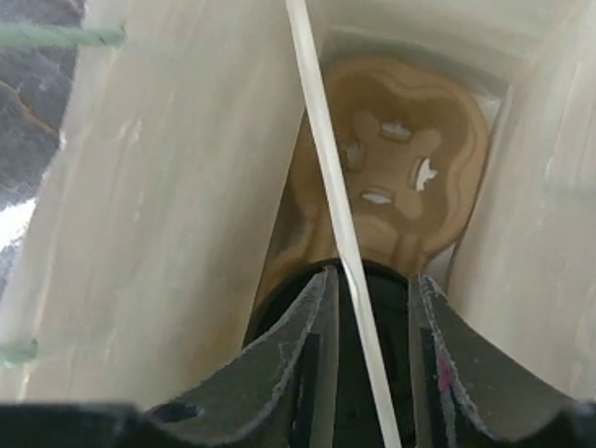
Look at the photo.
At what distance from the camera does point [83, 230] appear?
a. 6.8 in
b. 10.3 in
a

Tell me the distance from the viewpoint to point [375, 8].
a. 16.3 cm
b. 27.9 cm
b

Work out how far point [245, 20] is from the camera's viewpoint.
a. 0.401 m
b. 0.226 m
b

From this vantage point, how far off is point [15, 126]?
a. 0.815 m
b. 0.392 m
b

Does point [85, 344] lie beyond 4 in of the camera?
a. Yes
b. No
a

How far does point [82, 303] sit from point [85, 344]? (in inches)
0.5 in

